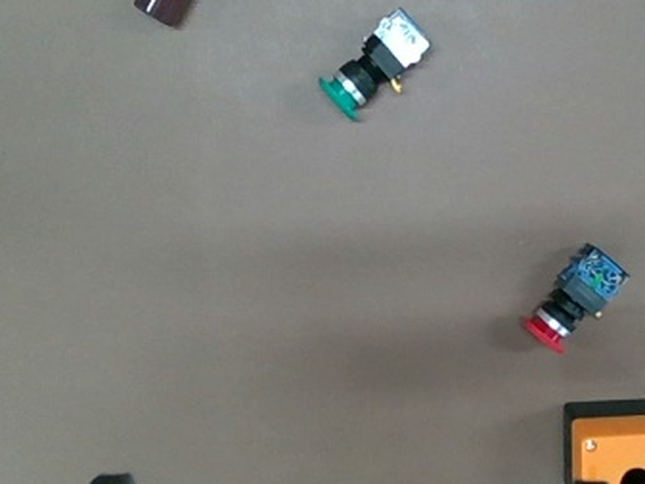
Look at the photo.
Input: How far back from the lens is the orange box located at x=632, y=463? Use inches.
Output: 19.6 in
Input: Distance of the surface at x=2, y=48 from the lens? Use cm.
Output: 55.9 cm
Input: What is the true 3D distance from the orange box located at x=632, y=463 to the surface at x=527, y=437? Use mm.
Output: 89 mm
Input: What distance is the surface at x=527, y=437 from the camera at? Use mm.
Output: 568 mm
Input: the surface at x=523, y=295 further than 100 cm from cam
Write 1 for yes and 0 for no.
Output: 0
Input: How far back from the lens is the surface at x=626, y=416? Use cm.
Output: 52.8 cm
